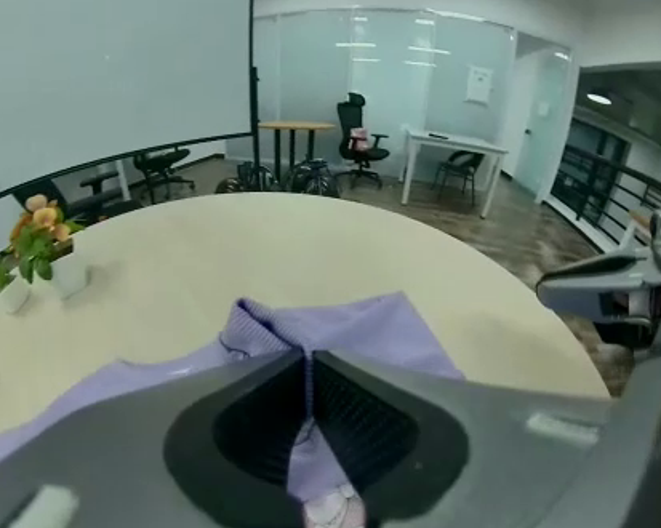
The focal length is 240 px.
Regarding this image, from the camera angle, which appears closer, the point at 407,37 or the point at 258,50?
the point at 407,37

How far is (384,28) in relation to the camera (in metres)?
2.287

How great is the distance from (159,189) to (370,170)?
289.9 cm

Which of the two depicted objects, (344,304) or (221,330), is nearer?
(221,330)

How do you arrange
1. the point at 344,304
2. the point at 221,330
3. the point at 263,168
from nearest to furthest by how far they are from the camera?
the point at 221,330 < the point at 344,304 < the point at 263,168

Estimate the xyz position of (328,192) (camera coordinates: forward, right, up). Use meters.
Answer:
(1.954, -0.007, 0.592)

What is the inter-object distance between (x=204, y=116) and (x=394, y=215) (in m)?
0.885

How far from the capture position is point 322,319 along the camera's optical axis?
0.269 m

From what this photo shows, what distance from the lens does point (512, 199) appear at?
10.097 ft

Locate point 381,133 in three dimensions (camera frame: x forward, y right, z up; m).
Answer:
(3.126, 0.765, 1.837)

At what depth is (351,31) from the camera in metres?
2.387

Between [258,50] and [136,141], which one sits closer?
[136,141]

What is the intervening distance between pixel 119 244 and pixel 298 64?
145.97 inches

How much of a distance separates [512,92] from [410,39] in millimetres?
1707

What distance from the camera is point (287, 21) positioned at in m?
2.402

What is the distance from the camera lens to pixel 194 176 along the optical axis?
2.949 m

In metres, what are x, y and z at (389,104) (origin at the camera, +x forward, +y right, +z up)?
(2.880, 0.865, 2.161)

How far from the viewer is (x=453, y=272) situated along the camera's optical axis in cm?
37.9

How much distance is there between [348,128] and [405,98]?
3.213 ft

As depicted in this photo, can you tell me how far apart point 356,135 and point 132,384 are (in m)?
3.104

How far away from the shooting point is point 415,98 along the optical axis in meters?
2.760

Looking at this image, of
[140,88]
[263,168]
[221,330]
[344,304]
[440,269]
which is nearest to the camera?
[221,330]

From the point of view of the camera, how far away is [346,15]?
7.409 ft
